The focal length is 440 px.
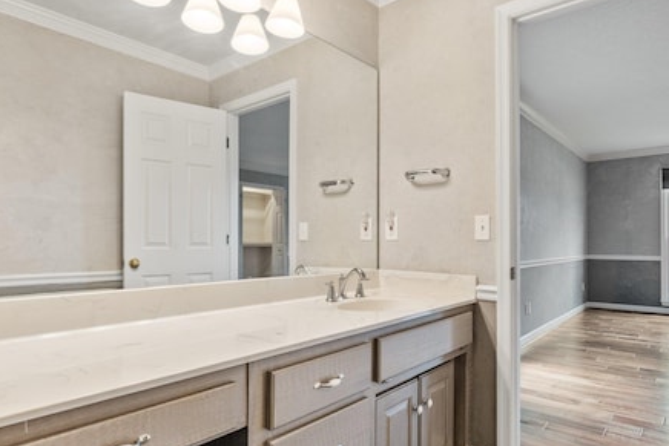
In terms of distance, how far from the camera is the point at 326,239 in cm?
221

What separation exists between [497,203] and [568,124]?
157 inches

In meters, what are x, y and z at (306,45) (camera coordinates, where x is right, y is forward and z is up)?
(-0.13, 2.10, 0.83)

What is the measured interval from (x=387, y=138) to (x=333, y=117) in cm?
35

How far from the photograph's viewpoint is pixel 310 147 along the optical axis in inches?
84.6

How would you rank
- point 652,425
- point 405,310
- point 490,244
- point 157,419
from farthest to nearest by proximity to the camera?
point 652,425, point 490,244, point 405,310, point 157,419

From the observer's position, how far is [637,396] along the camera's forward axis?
296 cm

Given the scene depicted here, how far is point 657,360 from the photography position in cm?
385

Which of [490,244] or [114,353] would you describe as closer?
[114,353]

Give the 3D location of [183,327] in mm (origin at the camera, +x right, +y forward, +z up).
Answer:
(-479, 1394, -333)

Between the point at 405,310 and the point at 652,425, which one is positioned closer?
the point at 405,310

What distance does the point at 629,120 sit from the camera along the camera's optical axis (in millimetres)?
5033

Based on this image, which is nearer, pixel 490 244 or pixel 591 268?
pixel 490 244

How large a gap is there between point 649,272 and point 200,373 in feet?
24.1

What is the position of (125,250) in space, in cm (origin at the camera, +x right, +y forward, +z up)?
(-67, 142, -9)

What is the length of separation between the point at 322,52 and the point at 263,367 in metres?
1.61

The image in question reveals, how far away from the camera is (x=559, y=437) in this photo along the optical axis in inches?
92.0

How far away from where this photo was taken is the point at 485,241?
2.04m

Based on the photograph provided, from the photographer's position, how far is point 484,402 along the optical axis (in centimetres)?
202

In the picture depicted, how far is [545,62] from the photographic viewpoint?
342cm

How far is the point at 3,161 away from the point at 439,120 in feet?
5.84

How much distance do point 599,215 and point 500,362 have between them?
239 inches

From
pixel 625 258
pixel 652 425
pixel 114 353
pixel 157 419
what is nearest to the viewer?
pixel 157 419
